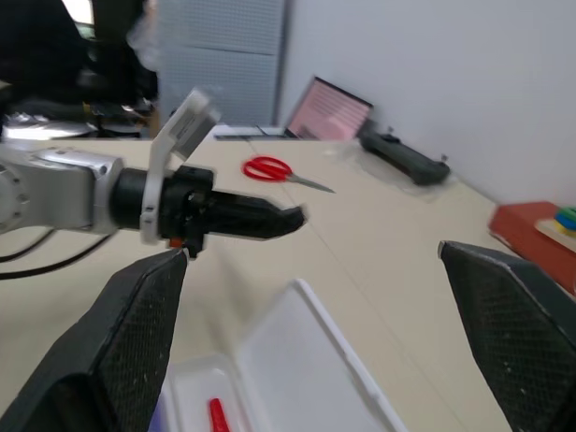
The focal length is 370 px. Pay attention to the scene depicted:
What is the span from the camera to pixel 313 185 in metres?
0.654

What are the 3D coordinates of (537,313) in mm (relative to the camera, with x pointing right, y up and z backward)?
(44, -17, -65)

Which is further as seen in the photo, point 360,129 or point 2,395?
point 360,129

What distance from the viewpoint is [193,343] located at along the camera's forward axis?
12.48 inches

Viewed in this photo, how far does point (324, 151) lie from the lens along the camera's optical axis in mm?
811

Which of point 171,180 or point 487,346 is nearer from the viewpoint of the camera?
point 487,346

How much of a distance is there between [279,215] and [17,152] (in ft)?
0.594

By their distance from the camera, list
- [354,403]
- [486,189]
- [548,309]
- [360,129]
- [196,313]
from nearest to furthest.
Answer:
[548,309]
[354,403]
[196,313]
[486,189]
[360,129]

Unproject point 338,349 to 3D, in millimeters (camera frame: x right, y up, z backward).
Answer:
(32, -84, -231)

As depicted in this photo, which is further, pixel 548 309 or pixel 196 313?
pixel 196 313

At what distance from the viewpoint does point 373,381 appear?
0.688ft

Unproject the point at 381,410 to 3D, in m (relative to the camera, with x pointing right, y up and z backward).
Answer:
(0.051, -0.106, -0.197)

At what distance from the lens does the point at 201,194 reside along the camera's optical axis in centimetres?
26.4

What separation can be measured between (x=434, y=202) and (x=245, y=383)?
511 millimetres

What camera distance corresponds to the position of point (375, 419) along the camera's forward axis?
20.0cm

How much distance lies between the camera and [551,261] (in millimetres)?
496

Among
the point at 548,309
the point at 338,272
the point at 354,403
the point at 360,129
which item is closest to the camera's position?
the point at 548,309

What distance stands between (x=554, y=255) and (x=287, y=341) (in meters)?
0.425

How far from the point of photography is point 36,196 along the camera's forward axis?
23.6 cm

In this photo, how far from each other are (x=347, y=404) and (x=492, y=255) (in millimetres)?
167

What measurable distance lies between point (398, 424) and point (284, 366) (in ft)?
0.296

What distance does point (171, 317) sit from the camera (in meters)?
0.088

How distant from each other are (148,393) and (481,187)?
804 mm
